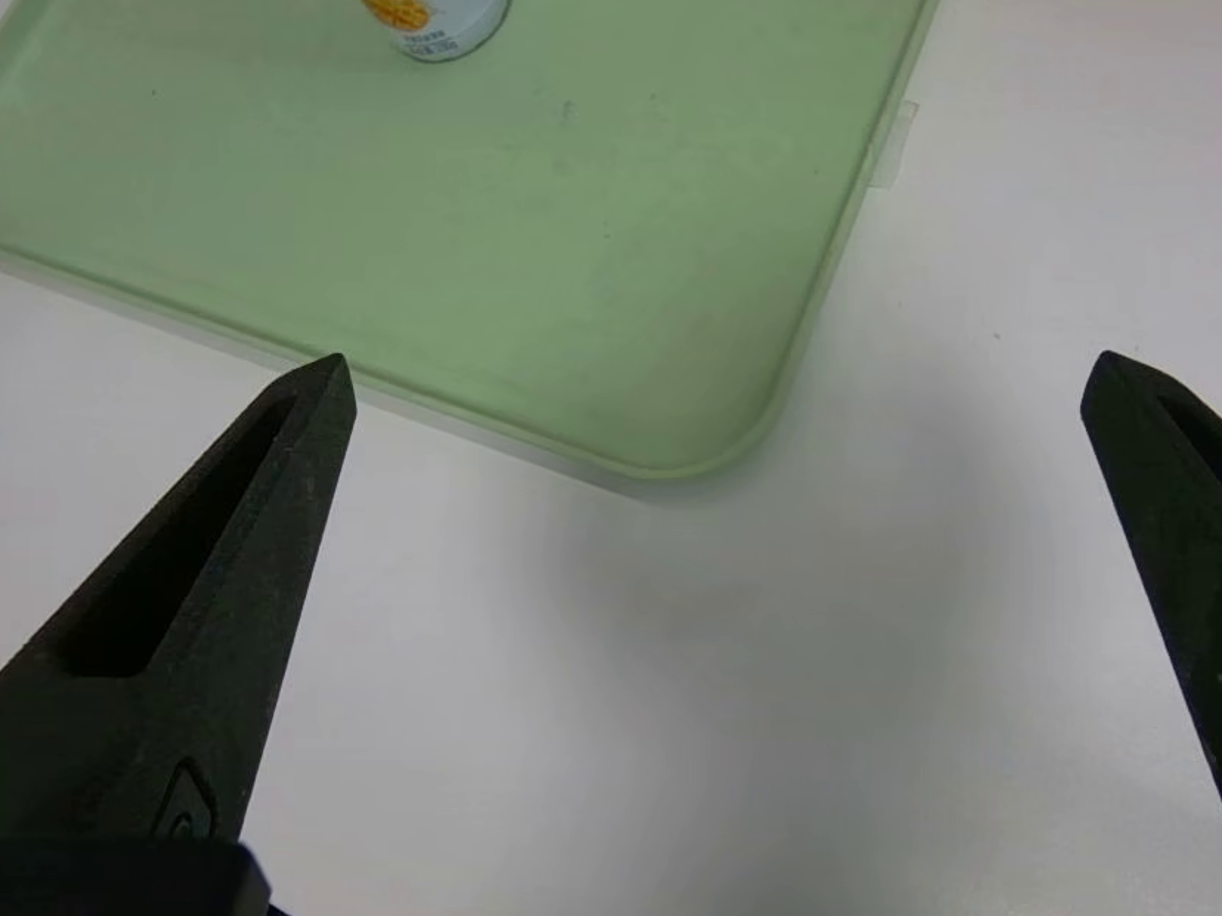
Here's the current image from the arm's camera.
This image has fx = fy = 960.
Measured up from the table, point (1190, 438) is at 14.7 cm.
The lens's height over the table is 25.4 cm.
